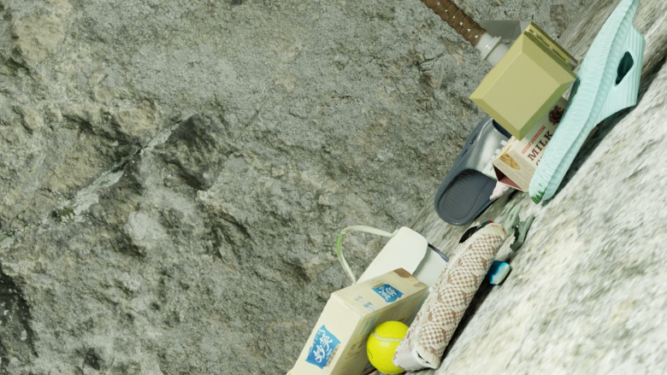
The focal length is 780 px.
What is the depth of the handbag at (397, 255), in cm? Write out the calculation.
Edges: (335, 250), (447, 262)
Real span ≈ 17.4 cm
Span in pixels = √((447 − 335)² + (262 − 250)²) = 113 px
Distance from the camera = focal length × real span / span in pixels = 780 × 17.4 / 113 = 120.1 cm
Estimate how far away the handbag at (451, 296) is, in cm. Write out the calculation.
Edges: (489, 223), (410, 371)
Real span ≈ 19.5 cm
Span in pixels = √((489 − 410)² + (371 − 223)²) = 168 px
Distance from the camera = focal length × real span / span in pixels = 780 × 19.5 / 168 = 90.5 cm
